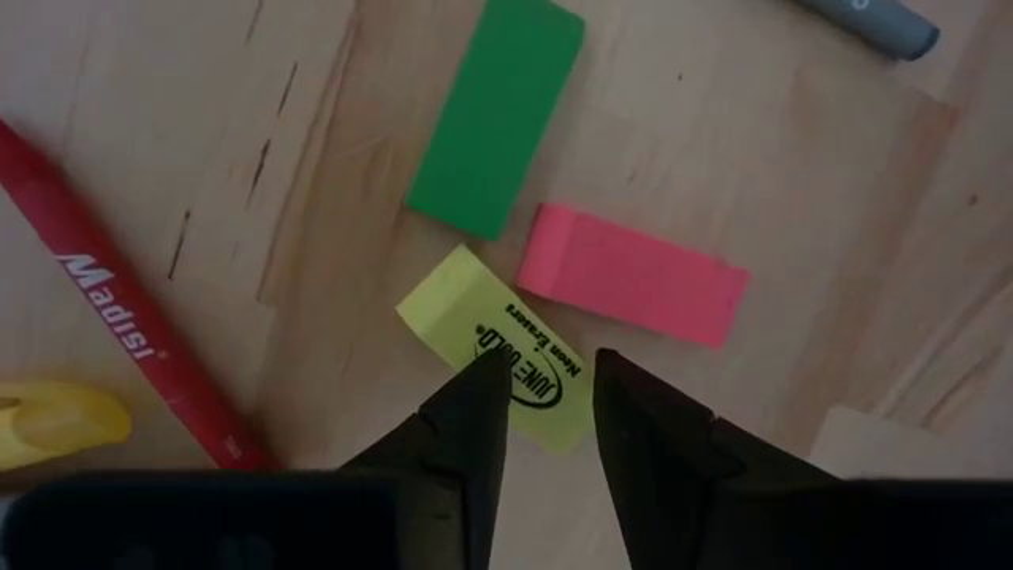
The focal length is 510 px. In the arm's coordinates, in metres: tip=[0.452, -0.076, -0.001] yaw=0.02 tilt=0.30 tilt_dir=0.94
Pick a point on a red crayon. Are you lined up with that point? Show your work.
Red crayon: at (135, 323)
Going straight down, the gripper lands at: (557, 379)
Error right in the picture ≈ -0.080 m
Error up in the picture ≈ 0.016 m
Picture right, in the arm's axes = (cos(yaw), sin(yaw)) = (cos(0.02), sin(0.02)) = (1.000, 0.020)
Picture up, in the arm's axes = (-sin(yaw), cos(yaw)) = (-0.020, 1.000)
Move = error right × picture right + error up × picture up = -0.080 × (1.000, 0.020) + 0.016 × (-0.020, 1.000) = (-0.080, 0.014) m
Target = tip + move = (0.452, -0.076) + (-0.080, 0.014) = (0.372, -0.062) m
Length of the move = √((-0.080)² + 0.014²) = 0.081 m
Lined up (within 0.02 m)? 0.081 ≥ 0.02, so no
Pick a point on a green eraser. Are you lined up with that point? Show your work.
Green eraser: at (494, 110)
Going straight down, the gripper lands at: (557, 379)
Error right in the picture ≈ -0.013 m
Error up in the picture ≈ 0.054 m
Picture right, in the arm's axes = (cos(yaw), sin(yaw)) = (cos(0.02), sin(0.02)) = (1.000, 0.020)
Picture up, in the arm's axes = (-sin(yaw), cos(yaw)) = (-0.020, 1.000)
Move = error right × picture right + error up × picture up = -0.013 × (1.000, 0.020) + 0.054 × (-0.020, 1.000) = (-0.014, 0.054) m
Target = tip + move = (0.452, -0.076) + (-0.014, 0.054) = (0.438, -0.022) m
Length of the move = √((-0.014)² + 0.054²) = 0.056 m
Lined up (within 0.02 m)? 0.056 ≥ 0.02, so no
